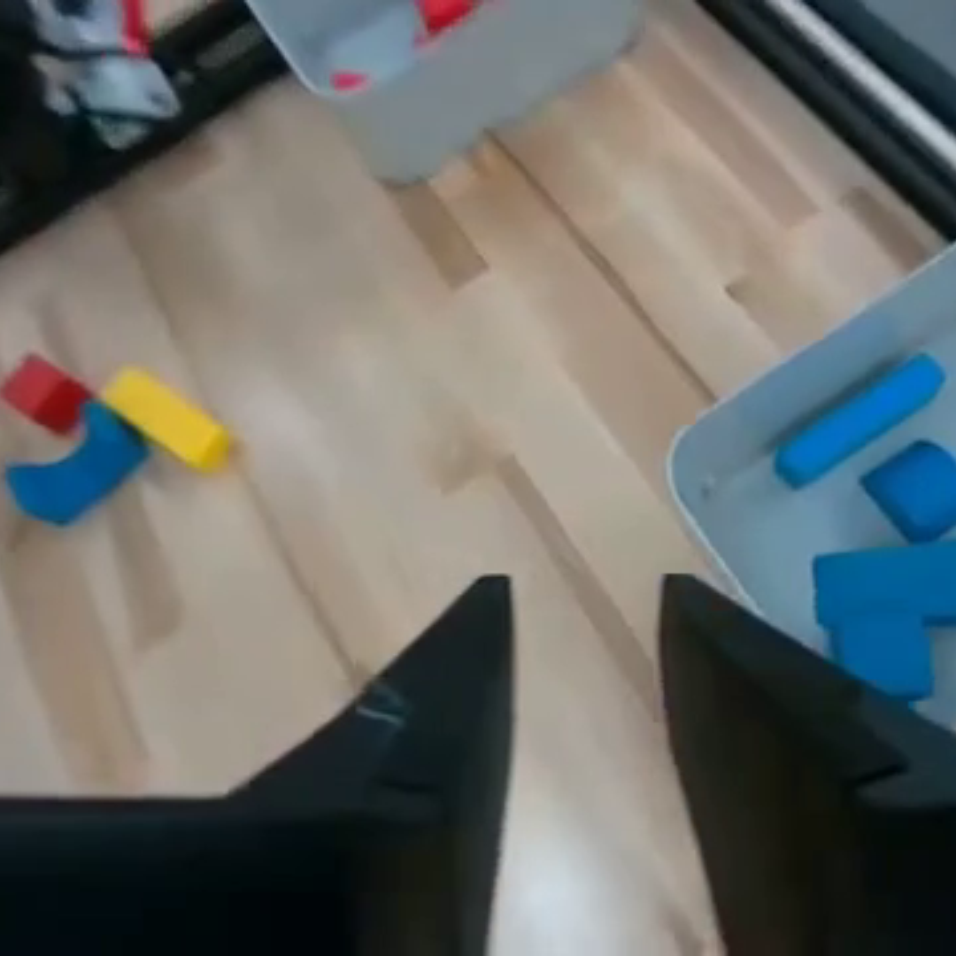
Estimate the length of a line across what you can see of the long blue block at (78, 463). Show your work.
Physical size: about 6.7 cm
Endpoints: (22, 509), (128, 425)
Apparent size = sqrt((128 - 22)^2 + (509 - 425)^2) = 135 px
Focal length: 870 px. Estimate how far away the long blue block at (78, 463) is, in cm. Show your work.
Distance = focal length * physical size / apparent size = 870 * 6.7 / 135 = 43.2 cm
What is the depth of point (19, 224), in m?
0.52
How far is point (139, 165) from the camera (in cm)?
53.2
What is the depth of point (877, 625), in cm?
32.8
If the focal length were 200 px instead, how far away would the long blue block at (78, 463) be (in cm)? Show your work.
Distance = focal length * physical size / apparent size = 200 * 6.7 / 135 = 9.9 cm
